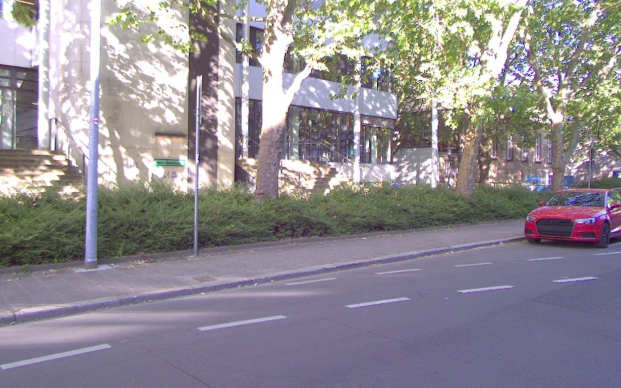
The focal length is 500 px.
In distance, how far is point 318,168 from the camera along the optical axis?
23.2m

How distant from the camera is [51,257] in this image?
7.62m

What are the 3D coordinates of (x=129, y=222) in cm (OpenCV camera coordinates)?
(-329, 50, 886)

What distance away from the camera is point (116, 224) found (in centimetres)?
878

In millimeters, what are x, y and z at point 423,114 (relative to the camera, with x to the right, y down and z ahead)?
(8644, -5953, 39537)

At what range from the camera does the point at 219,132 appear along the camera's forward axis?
19133 mm

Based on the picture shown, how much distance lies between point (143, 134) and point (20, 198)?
853 centimetres

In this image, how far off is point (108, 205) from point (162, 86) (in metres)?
9.33

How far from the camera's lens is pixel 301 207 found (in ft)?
37.7

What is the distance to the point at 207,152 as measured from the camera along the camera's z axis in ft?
61.8

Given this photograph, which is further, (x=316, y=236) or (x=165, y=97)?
(x=165, y=97)

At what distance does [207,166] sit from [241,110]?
3548 mm

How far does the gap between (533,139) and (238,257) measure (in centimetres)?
4579

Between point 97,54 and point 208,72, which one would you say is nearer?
point 97,54

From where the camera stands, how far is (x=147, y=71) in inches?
665

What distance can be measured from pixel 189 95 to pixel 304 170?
6.30m

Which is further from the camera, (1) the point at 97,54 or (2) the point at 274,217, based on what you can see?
(2) the point at 274,217

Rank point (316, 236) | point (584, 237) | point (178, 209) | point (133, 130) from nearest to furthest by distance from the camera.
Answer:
point (178, 209), point (316, 236), point (584, 237), point (133, 130)

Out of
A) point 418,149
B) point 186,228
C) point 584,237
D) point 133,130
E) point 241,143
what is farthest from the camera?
point 418,149

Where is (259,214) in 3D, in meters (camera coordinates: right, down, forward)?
(-1.12, 0.42, 10.77)

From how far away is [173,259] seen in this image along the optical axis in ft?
28.3

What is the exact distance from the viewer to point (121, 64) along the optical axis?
53.3 ft

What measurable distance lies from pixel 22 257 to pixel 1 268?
0.39 metres
